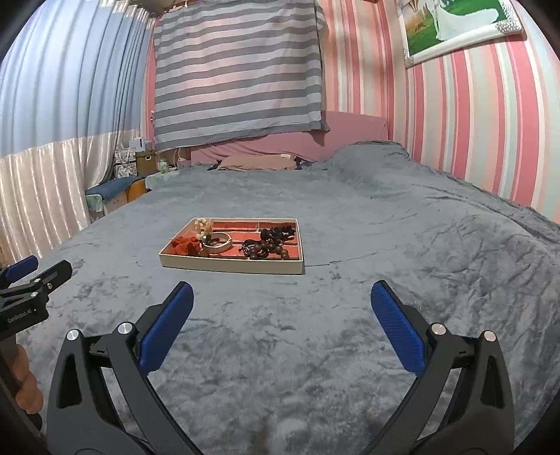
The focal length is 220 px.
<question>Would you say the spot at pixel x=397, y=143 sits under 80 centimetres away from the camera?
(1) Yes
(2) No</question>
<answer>(2) No</answer>
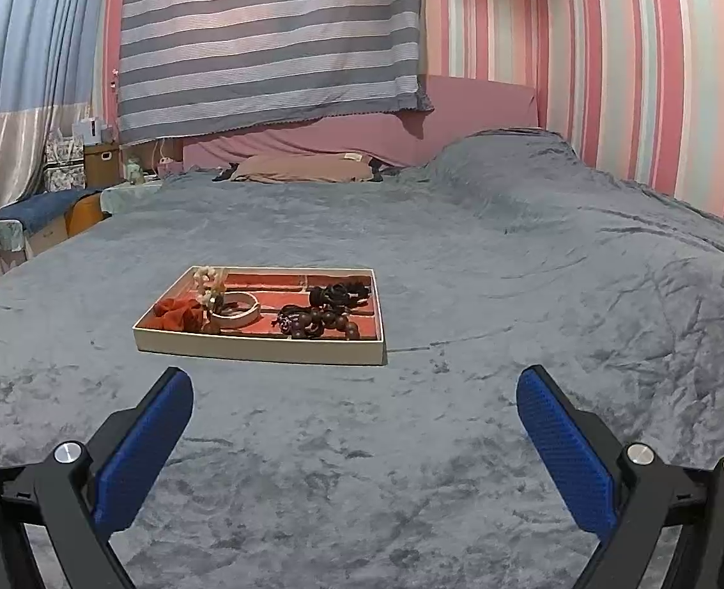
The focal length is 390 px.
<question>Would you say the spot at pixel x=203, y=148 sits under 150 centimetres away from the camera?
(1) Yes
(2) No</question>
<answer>(2) No</answer>
